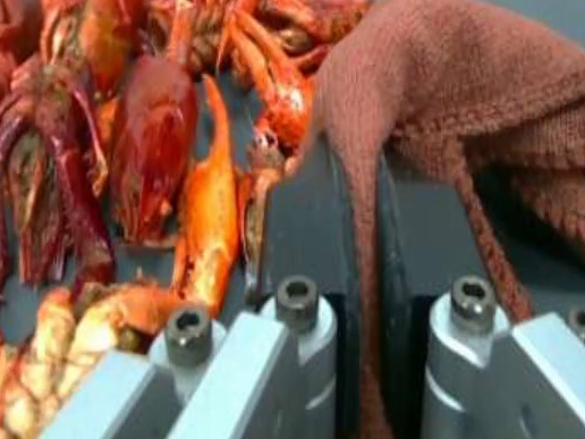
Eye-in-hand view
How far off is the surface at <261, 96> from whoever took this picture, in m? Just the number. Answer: 0.20
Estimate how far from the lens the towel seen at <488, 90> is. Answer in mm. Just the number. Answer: 137
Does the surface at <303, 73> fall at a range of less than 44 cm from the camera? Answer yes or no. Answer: yes
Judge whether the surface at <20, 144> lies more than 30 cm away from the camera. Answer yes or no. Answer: no
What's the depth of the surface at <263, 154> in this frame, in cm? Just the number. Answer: 18
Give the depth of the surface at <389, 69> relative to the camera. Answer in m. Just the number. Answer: 0.12
